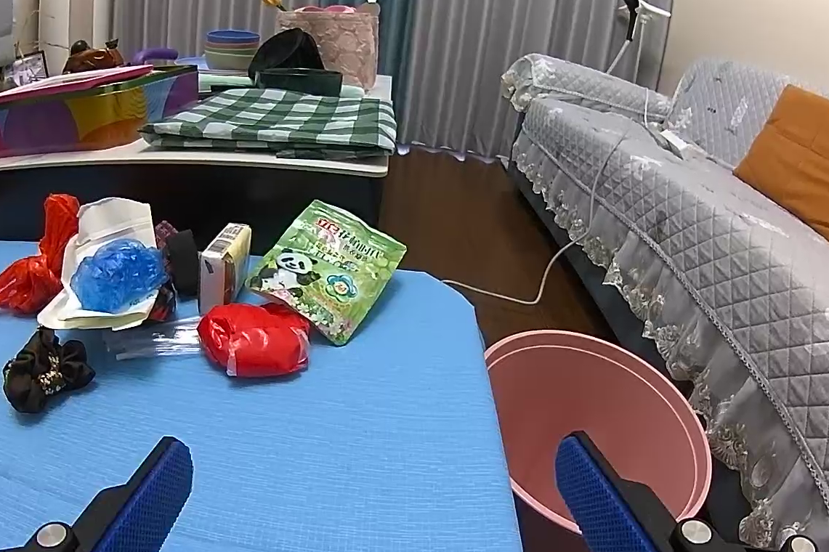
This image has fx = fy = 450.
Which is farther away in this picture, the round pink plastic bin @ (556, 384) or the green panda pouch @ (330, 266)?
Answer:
The farther one is the round pink plastic bin.
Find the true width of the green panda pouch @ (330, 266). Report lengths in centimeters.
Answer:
Looks like 9.8 cm.
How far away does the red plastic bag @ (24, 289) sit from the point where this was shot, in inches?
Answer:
12.3 in, roughly.
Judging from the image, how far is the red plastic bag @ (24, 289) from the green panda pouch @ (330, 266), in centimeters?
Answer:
Roughly 28.5 cm in a straight line.
